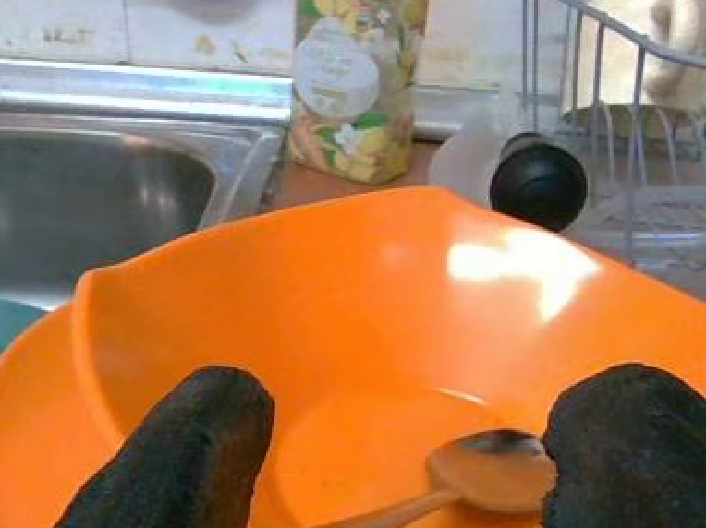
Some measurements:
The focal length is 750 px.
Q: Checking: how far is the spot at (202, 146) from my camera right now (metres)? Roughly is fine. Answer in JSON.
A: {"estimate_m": 0.51}
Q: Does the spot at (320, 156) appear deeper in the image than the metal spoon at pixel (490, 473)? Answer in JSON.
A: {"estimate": true}
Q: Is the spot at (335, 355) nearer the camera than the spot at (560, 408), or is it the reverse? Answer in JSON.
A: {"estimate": "spot at (560, 408)"}
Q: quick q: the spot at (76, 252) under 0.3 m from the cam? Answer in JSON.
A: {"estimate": false}
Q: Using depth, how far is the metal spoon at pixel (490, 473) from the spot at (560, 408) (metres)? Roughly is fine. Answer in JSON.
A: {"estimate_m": 0.13}
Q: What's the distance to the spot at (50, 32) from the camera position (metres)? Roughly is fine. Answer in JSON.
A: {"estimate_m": 0.60}
